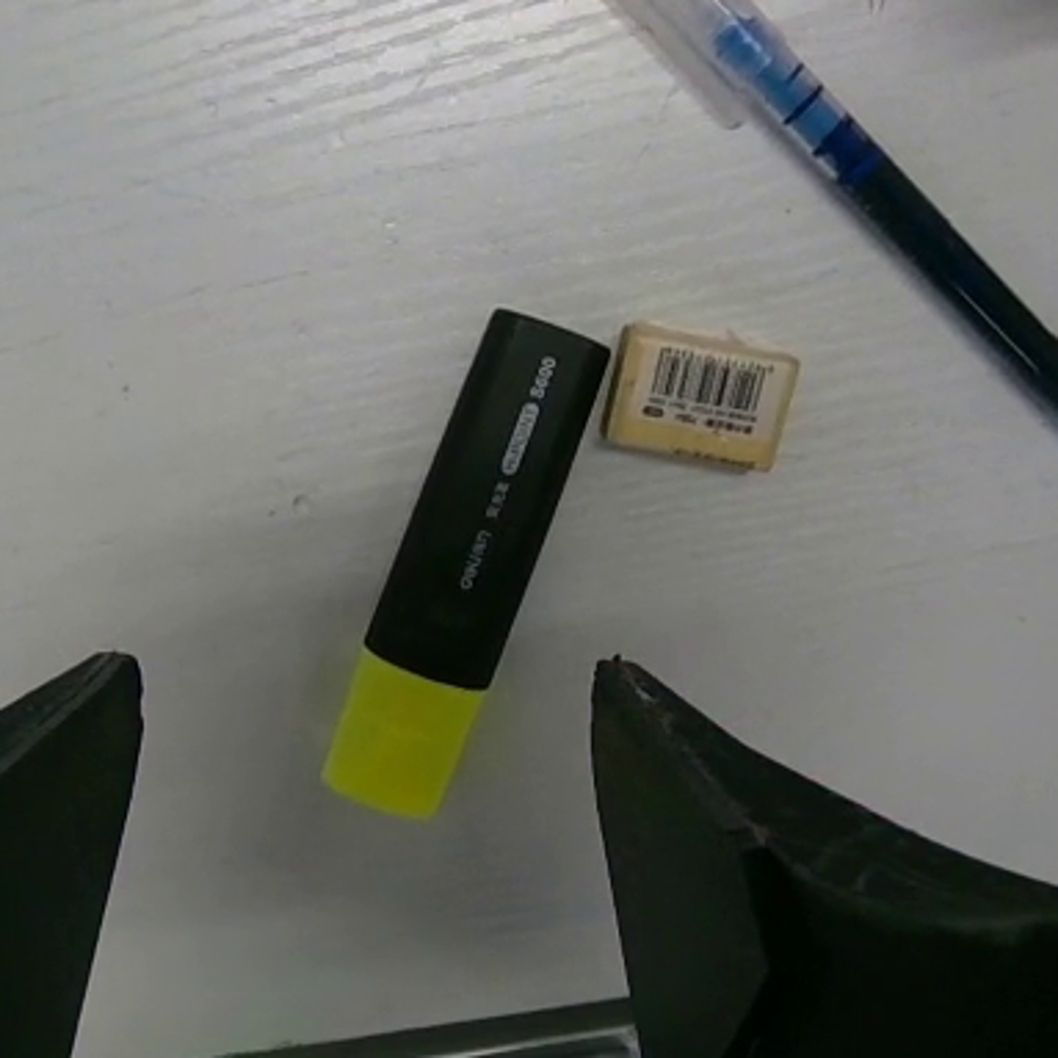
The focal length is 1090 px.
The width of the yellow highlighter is 0.026 m.
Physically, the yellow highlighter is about 0.104 m in length.
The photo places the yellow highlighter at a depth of 0.215 m.
